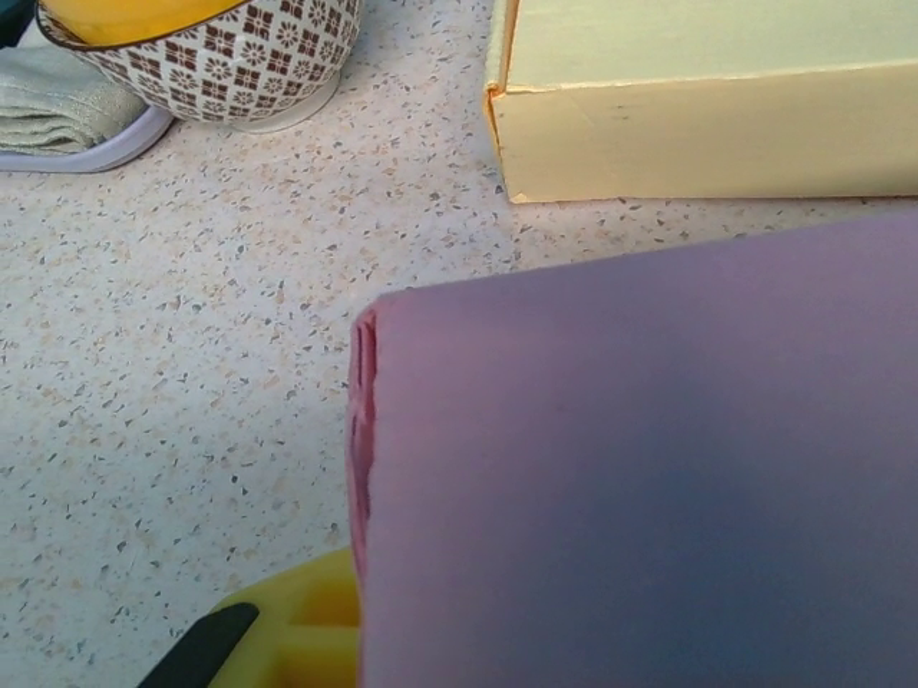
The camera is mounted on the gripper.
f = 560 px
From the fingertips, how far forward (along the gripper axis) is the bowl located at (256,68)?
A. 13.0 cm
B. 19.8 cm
A
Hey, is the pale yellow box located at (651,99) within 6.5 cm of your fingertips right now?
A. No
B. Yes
A
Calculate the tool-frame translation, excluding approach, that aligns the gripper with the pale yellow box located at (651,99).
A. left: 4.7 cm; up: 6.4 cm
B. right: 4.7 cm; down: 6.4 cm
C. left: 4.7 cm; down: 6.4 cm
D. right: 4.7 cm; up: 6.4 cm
D
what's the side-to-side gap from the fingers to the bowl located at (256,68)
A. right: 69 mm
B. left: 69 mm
B
